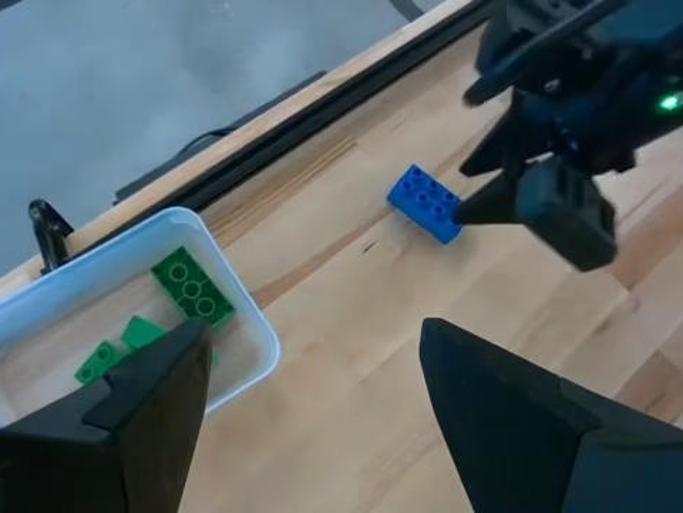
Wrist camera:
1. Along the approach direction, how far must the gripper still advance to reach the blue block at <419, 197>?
around 0.276 meters
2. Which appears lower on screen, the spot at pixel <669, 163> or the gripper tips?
the gripper tips
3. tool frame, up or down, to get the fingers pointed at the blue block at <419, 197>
down
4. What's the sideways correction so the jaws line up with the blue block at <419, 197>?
right: 0.101 meters
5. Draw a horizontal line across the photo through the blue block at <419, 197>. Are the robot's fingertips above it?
no
